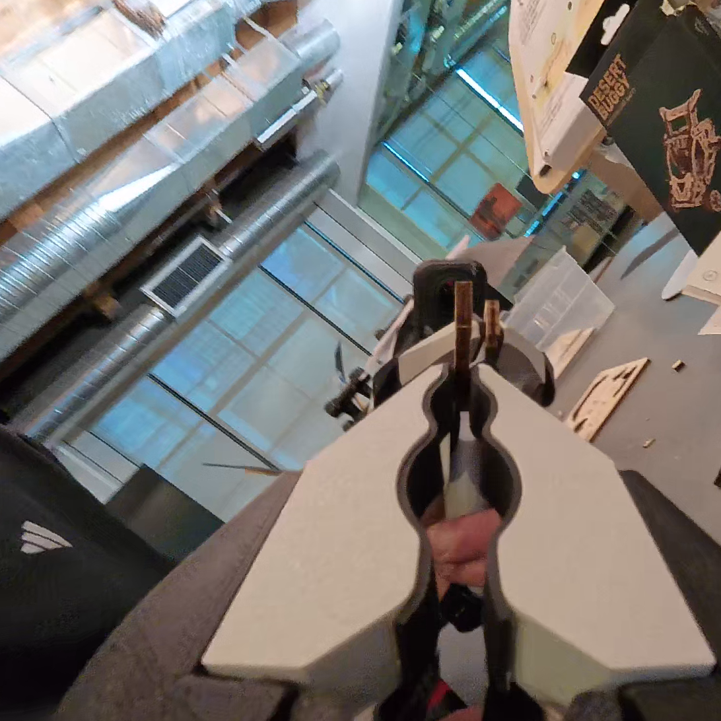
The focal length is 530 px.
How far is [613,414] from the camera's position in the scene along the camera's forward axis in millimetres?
399

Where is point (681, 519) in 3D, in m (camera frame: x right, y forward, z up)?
(0.051, 0.074, -0.025)

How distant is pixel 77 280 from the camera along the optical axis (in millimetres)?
3670

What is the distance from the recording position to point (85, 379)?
14.865 feet

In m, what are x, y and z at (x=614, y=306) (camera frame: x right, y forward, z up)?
(0.332, 0.645, 0.067)

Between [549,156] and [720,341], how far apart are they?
264mm

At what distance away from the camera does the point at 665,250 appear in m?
0.628

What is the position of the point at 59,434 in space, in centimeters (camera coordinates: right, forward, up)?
(-225.1, 466.6, -64.0)

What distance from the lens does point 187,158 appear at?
374.9cm

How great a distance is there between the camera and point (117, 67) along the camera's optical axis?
3.031 meters

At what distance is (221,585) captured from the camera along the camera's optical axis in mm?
75

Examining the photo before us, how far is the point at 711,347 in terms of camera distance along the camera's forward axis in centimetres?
32.1

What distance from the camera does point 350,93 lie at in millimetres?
4682
